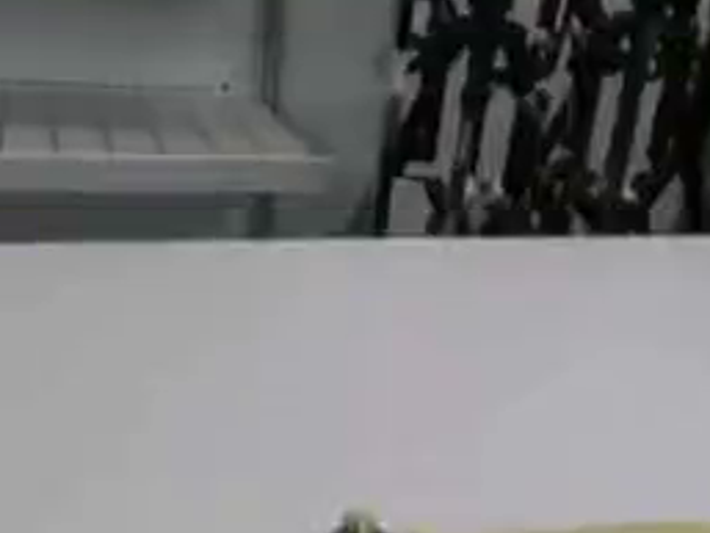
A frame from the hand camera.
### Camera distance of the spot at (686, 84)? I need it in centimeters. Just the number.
148.1

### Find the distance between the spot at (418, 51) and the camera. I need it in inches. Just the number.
53.2

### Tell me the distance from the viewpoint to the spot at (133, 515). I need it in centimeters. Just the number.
30.4

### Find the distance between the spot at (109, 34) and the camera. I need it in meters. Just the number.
1.294

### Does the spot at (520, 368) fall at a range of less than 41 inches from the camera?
yes

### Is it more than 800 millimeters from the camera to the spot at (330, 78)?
yes

